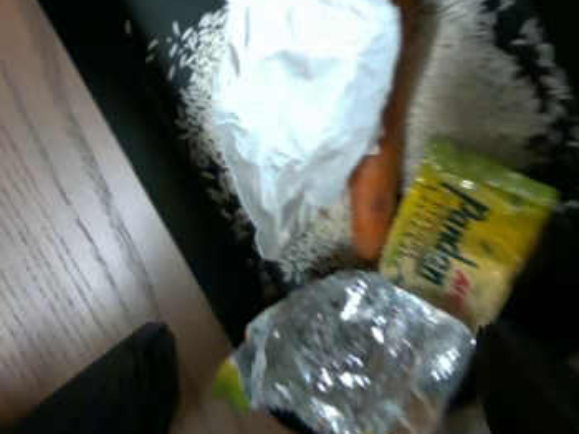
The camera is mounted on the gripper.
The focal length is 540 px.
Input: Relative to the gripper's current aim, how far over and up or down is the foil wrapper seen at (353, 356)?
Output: 1.3 centimetres to the right and 9.3 centimetres down
